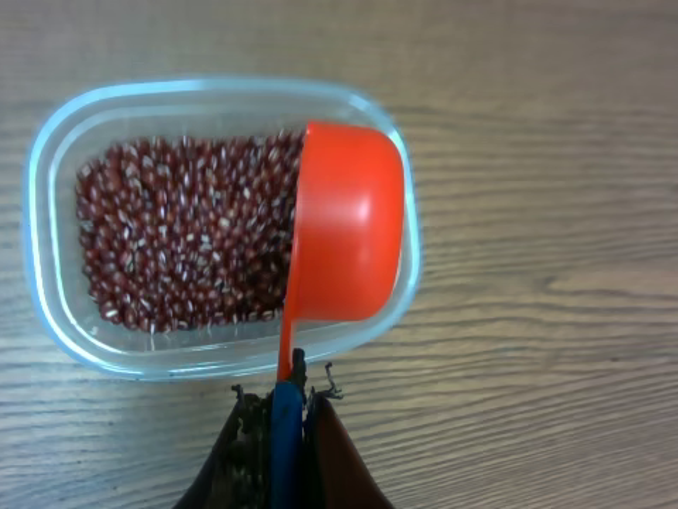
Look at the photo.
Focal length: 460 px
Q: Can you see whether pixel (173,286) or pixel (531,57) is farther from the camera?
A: Farther: pixel (531,57)
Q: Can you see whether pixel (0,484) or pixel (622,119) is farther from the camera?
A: Farther: pixel (622,119)
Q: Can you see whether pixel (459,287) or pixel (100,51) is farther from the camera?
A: Farther: pixel (459,287)
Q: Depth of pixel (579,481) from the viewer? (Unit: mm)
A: It's about 325 mm away.
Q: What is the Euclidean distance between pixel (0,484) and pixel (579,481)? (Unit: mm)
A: About 348 mm.
